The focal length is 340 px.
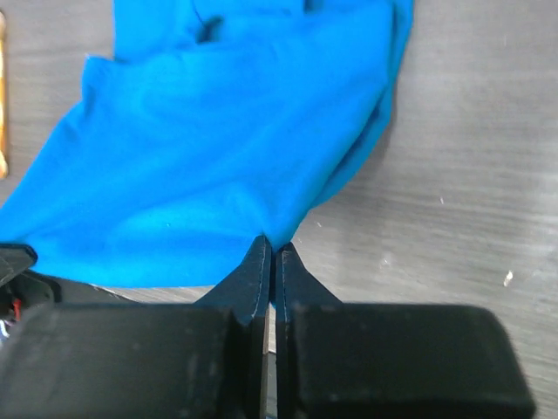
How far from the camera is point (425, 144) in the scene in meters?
0.189

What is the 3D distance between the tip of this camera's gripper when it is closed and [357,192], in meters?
0.085

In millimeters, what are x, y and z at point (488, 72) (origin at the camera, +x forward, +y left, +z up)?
(171, -105, 69)

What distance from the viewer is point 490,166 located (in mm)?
178

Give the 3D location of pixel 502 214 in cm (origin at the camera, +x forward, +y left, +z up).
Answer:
(17.9, -11.8, -0.3)

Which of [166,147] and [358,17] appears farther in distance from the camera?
[166,147]

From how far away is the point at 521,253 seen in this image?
178 millimetres

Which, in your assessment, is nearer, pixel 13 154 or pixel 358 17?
pixel 358 17

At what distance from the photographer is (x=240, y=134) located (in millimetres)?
215

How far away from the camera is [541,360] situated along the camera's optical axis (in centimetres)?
18.3

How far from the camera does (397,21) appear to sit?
0.597 feet

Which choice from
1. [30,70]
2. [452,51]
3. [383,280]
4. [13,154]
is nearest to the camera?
[452,51]

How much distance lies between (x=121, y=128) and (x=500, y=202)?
0.810ft

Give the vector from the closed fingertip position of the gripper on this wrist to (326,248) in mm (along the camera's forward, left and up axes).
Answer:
(78, -33, -8)

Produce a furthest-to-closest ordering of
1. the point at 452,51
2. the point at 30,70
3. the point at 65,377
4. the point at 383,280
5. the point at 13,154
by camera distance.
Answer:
the point at 13,154 → the point at 30,70 → the point at 383,280 → the point at 452,51 → the point at 65,377

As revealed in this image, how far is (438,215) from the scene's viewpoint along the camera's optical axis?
193mm

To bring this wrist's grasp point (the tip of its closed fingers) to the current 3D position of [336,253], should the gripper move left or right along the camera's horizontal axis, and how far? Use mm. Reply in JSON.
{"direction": "right", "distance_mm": 40}

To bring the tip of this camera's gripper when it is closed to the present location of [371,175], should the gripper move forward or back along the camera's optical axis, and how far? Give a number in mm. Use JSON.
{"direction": "forward", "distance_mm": 56}

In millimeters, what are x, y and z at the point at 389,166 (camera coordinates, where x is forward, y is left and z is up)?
(200, -64, 25)

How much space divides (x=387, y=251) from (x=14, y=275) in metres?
0.235

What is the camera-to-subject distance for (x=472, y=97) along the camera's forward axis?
17.6 cm

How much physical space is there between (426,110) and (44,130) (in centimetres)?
35.7

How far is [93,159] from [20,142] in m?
0.200

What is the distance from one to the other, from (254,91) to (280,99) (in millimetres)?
19

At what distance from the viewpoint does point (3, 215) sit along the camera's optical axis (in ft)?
0.709

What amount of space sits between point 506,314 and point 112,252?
8.87 inches

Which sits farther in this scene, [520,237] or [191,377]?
[520,237]
